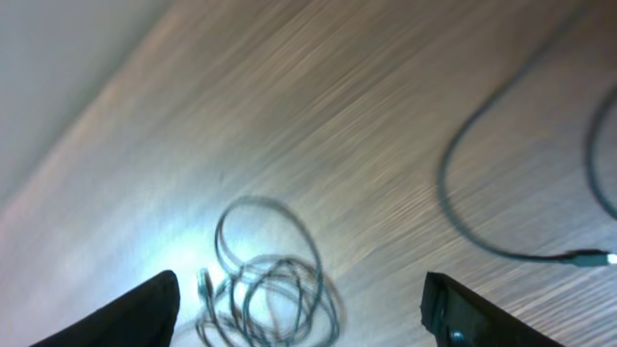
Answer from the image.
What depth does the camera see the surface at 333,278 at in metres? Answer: ~0.346 m
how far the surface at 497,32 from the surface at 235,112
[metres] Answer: ~0.283 m
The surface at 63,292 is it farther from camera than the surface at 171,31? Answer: yes
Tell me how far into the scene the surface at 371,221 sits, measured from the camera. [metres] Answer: ~0.331 m
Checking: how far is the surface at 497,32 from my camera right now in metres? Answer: ~0.291 m
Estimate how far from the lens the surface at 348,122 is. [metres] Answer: ~0.335 m
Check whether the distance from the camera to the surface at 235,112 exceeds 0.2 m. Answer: yes
